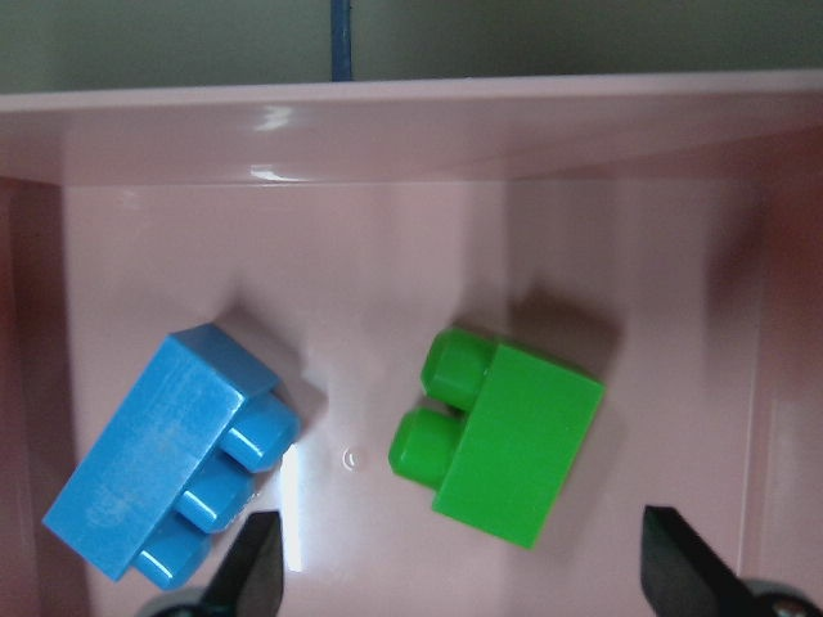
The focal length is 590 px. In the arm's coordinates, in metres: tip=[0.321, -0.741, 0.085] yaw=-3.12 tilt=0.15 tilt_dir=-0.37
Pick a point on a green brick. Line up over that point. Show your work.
Green brick: at (508, 437)
Spot straight below the gripper: (467, 476)
Error right in the image ≈ 0.014 m
Error up in the image ≈ 0.014 m
Image right, in the arm's axes = (cos(yaw), sin(yaw)) = (cos(-3.12), sin(-3.12)) = (-1.000, -0.022)
Image up, in the arm's axes = (-sin(yaw), cos(yaw)) = (0.022, -1.000)
Move = error right × image right + error up × image up = 0.014 × (-1.000, -0.022) + 0.014 × (0.022, -1.000) = (-0.014, -0.014) m
Goal = tip + move = (0.321, -0.741) + (-0.014, -0.014) = (0.307, -0.755) m
Length of the move = √((-0.014)² + (-0.014)²) = 0.01980 m
Lined up before moving (within 0.02 m)? 0.01980 < 0.02, so yes
